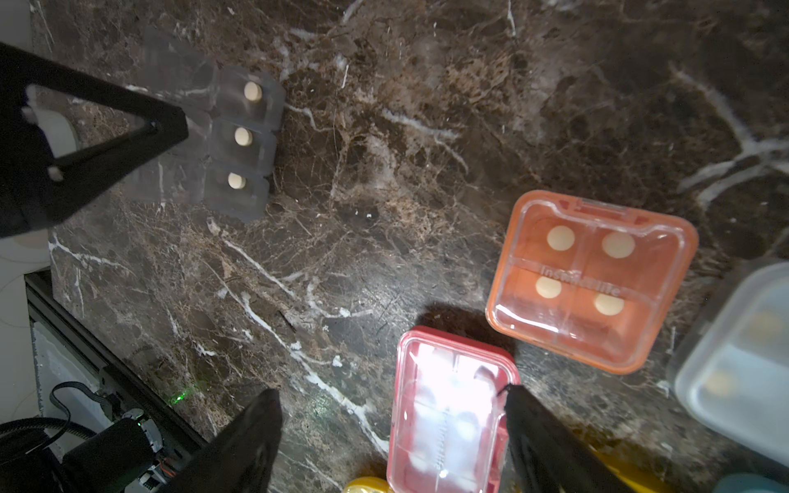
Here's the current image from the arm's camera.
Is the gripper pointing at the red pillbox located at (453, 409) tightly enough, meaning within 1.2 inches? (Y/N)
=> N
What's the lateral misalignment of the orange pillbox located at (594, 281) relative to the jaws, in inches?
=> Right 3.6 inches
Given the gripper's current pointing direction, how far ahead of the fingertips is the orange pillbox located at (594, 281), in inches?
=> 1.8 inches
